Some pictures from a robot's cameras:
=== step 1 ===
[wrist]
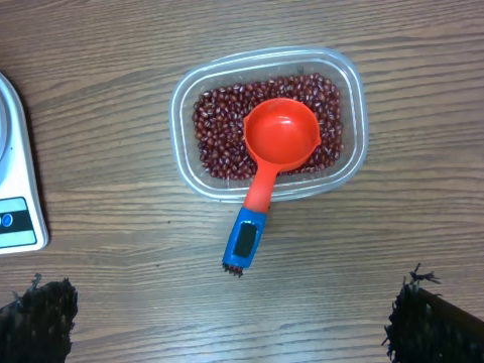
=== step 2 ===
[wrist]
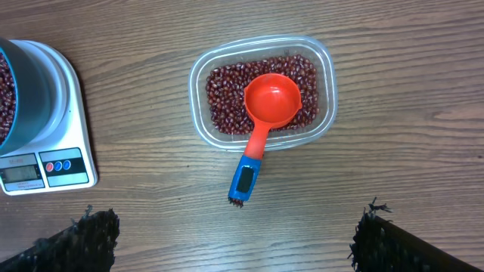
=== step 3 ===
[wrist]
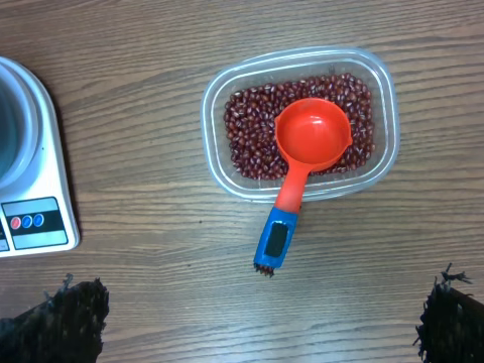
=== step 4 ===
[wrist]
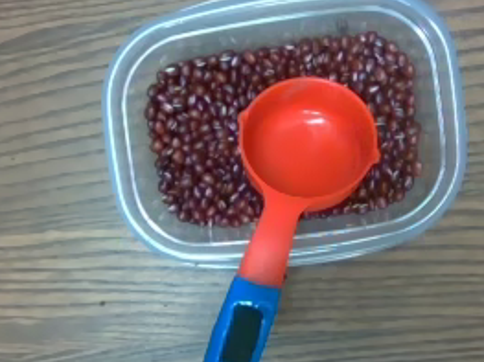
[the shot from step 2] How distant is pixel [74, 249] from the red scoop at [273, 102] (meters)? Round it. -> 0.24
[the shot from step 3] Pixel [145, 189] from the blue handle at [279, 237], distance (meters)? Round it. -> 0.18
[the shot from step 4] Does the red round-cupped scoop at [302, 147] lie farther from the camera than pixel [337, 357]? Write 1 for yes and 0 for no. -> 0
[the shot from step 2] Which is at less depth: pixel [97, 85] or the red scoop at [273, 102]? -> red scoop at [273, 102]
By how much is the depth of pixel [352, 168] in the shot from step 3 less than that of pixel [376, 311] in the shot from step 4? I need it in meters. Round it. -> 0.05
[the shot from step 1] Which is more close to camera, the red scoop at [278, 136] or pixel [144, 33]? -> red scoop at [278, 136]
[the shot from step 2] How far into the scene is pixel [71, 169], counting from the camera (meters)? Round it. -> 0.36
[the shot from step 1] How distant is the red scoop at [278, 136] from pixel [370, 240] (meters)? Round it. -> 0.15
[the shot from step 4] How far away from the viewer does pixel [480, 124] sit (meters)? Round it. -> 0.33
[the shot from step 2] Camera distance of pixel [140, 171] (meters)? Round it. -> 0.37
